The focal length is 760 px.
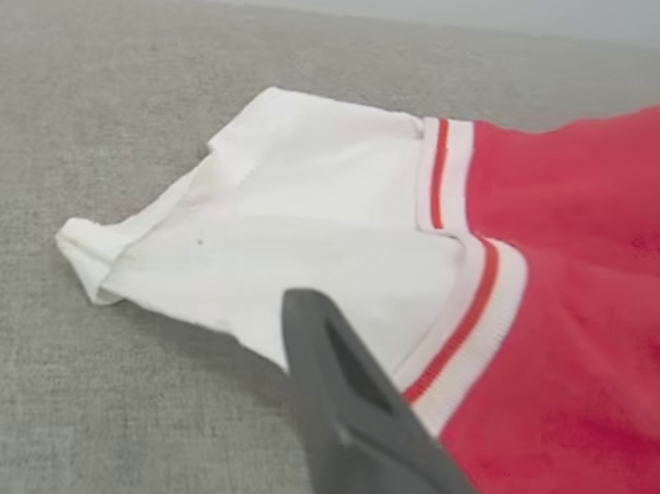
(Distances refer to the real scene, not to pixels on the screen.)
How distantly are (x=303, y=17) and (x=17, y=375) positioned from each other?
246 millimetres

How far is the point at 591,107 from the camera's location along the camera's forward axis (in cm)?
35.7

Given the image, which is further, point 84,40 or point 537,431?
point 84,40

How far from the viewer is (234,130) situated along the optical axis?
249 millimetres

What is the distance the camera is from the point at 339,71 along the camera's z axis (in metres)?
0.33

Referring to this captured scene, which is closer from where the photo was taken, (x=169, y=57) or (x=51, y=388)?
(x=51, y=388)

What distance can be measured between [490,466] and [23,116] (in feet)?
0.61

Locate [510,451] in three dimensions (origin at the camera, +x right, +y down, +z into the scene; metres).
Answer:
(0.041, 0.048, 0.198)

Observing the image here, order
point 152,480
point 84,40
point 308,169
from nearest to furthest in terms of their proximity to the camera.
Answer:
1. point 152,480
2. point 308,169
3. point 84,40

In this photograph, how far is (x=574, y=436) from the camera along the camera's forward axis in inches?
7.99

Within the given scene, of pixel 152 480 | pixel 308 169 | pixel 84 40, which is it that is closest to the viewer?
pixel 152 480

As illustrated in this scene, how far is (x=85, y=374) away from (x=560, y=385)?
115mm

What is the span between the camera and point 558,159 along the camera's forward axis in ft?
0.91

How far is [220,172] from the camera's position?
0.24 meters

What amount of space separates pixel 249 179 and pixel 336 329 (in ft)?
0.47

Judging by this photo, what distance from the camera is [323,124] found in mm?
256

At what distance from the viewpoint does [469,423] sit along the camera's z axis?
19.7 cm

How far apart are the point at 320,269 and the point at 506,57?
0.23 meters

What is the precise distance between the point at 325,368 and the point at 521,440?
0.12m

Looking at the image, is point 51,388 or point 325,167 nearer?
point 51,388

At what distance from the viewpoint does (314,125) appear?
255 millimetres

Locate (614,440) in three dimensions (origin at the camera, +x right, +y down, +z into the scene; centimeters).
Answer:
(6.6, 4.6, 20.5)

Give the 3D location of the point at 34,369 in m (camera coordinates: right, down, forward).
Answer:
(-0.075, 0.032, 0.185)
